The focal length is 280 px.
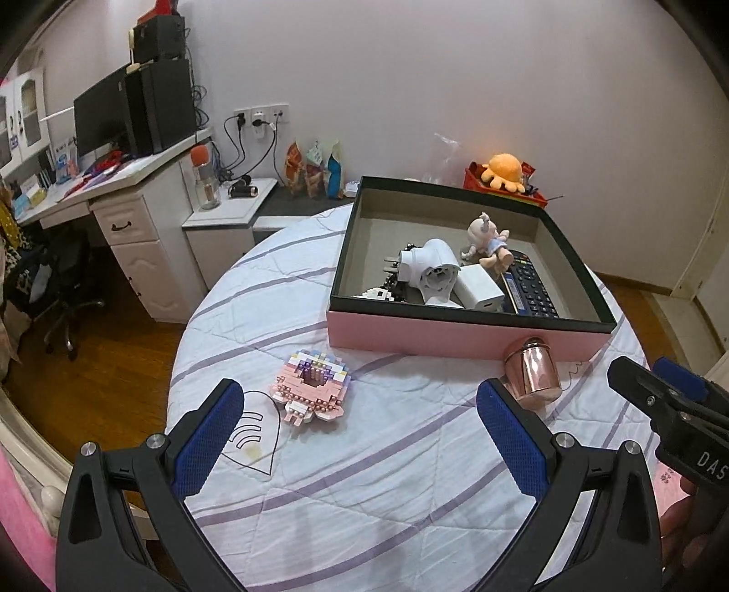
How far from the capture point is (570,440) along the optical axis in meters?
0.060

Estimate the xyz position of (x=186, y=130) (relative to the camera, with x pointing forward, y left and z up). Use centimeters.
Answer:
(82.8, 69.6, 69.1)

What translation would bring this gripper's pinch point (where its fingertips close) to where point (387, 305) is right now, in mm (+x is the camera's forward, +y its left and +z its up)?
(71, -21, 31)

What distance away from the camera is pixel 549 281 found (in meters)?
0.311

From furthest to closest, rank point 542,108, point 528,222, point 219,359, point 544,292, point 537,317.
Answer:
point 542,108 → point 528,222 → point 544,292 → point 219,359 → point 537,317

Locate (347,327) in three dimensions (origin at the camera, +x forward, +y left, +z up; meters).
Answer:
(0.220, 0.008, -0.021)

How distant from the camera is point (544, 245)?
34.1 centimetres

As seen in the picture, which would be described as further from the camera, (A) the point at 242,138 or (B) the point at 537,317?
(A) the point at 242,138

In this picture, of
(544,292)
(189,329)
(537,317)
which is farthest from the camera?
(544,292)

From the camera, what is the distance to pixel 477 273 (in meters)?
0.275

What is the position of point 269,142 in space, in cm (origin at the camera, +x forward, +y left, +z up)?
(103.5, 38.1, 68.1)

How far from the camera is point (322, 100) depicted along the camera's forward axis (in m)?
0.915

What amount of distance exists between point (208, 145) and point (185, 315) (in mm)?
767

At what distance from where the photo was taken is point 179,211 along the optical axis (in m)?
0.881

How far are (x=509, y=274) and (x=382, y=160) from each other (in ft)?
3.260

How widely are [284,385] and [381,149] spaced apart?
44.23 inches

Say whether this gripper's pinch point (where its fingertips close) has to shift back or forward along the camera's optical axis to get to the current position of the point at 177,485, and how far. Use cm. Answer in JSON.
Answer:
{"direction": "back", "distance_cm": 7.8}

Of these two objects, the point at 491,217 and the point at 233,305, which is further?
the point at 491,217

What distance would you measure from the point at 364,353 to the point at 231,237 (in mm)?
904

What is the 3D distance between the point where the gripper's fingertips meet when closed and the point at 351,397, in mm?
86

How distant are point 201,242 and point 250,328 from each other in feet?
3.026

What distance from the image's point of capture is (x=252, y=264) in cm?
31.3

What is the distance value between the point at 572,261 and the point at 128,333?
163.2cm

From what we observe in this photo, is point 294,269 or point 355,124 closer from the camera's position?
point 294,269

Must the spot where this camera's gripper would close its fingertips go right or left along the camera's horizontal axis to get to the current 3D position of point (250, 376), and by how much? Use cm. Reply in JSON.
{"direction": "left", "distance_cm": 8.7}

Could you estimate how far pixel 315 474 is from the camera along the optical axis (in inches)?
6.38

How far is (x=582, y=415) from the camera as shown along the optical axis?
7.23 inches
